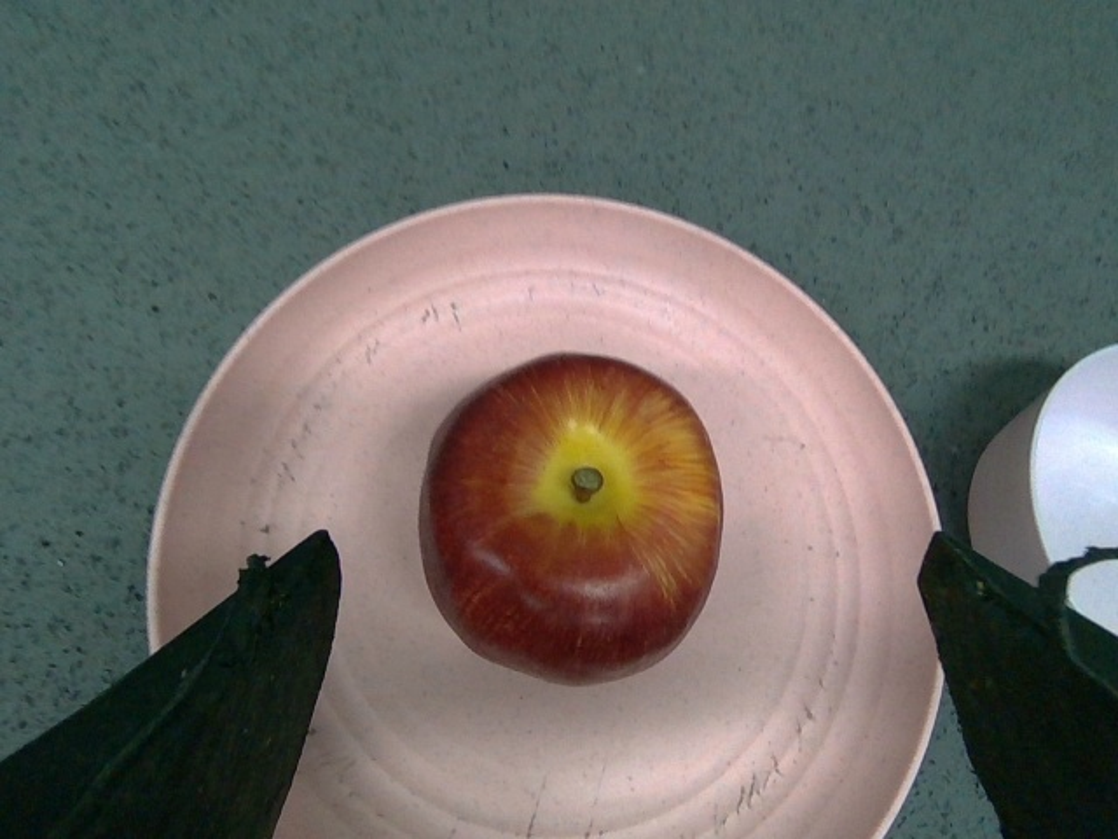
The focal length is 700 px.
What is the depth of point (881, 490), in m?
0.223
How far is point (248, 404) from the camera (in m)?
0.201
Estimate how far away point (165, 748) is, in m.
0.063
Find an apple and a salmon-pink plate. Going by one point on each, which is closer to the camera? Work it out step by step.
Apple: at (572, 499), depth ~ 15.0 cm
Salmon-pink plate: at (781, 724), depth ~ 20.8 cm
Compare the depths: 15.0 < 20.8
Closer: apple
